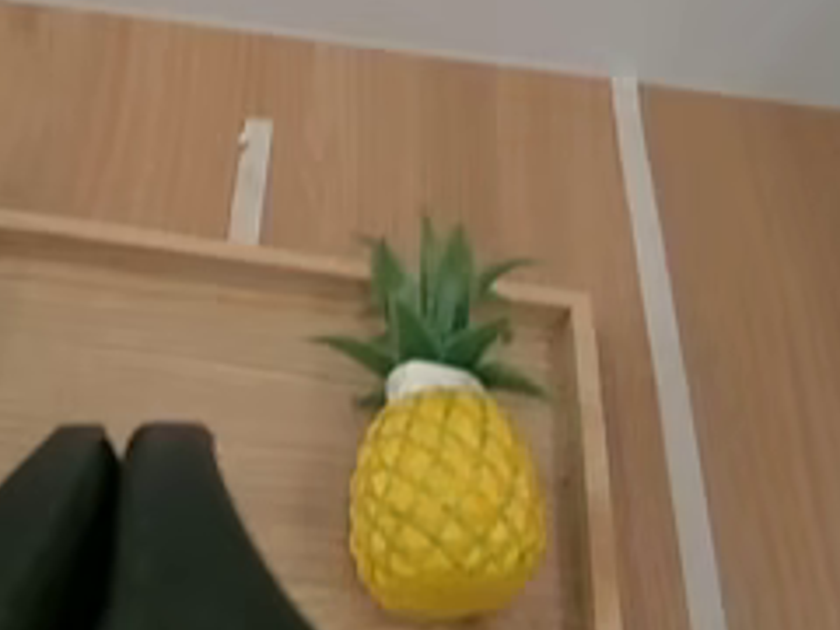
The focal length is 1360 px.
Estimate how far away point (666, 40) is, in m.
0.608
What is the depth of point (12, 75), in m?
0.586
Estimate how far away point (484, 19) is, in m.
0.609
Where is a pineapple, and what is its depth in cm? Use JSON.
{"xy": [449, 505], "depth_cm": 38.2}
